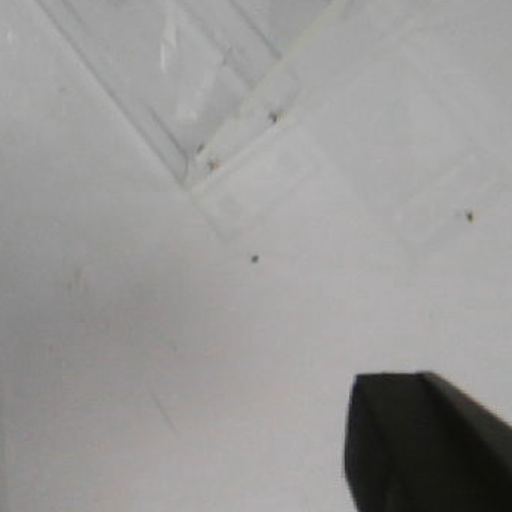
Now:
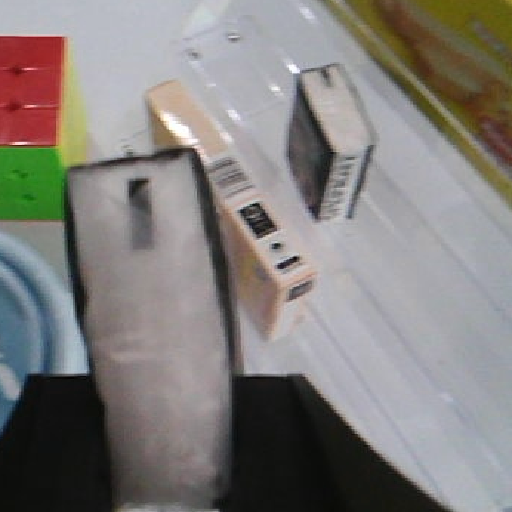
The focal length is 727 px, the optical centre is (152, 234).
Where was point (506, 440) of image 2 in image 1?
out of view
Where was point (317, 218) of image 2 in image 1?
out of view
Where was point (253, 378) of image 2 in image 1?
on the gripper
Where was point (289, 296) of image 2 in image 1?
out of view
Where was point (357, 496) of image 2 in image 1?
on the gripper
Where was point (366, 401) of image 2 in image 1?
out of view
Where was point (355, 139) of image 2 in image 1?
out of view
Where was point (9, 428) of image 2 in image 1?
on the gripper
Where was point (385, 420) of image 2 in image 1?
out of view
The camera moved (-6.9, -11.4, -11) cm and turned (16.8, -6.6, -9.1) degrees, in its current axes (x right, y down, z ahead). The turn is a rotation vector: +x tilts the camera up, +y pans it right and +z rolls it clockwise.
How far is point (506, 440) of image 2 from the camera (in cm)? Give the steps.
In image 1: out of view, so can't triangulate
Estimated depth ≈ 42.9 cm
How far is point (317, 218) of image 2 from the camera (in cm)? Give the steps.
In image 1: out of view, so can't triangulate
Estimated depth ≈ 40.7 cm
